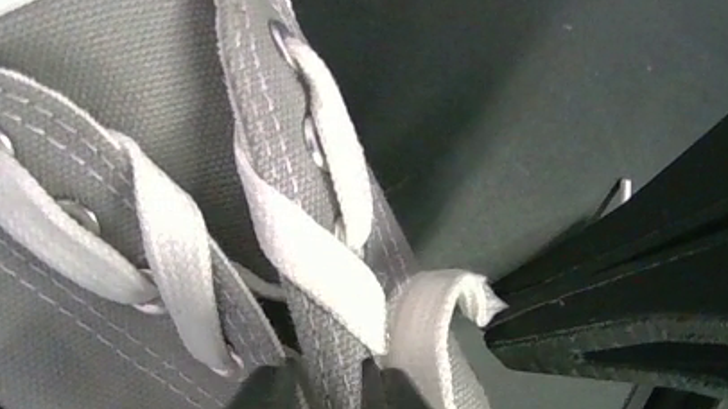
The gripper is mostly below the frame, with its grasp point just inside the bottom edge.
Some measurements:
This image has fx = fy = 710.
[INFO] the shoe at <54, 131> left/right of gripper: left
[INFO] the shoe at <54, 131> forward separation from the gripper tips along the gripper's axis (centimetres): 1.6
